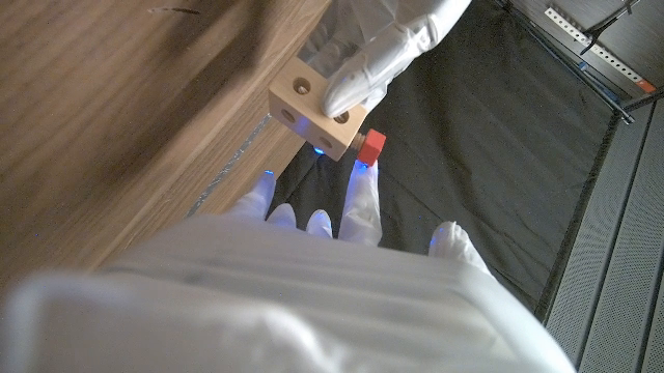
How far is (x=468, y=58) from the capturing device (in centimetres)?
79.1

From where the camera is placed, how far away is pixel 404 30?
130mm

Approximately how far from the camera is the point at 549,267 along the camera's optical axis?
27.33 inches

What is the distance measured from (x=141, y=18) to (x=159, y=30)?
0.012 m

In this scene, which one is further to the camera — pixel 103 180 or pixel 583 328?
pixel 583 328

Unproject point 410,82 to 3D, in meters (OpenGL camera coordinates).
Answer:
(0.235, 0.329, -0.731)

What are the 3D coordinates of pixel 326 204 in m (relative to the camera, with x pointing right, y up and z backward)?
(-0.026, -0.024, -0.607)

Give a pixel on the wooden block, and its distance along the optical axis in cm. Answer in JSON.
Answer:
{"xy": [315, 107], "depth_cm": 13.3}

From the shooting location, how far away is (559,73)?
2.808 ft

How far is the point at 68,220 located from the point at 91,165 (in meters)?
0.045

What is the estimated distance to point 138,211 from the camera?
226 mm

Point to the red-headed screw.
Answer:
[370,145]

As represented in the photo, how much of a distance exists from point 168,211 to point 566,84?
4.152ft

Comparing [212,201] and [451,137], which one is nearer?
[212,201]

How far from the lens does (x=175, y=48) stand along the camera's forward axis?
165mm

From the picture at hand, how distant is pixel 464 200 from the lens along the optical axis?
2.246 ft

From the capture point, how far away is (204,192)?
0.317 meters

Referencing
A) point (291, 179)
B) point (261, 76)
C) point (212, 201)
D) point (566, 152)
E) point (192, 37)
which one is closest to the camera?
point (192, 37)

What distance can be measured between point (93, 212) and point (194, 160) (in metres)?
0.094
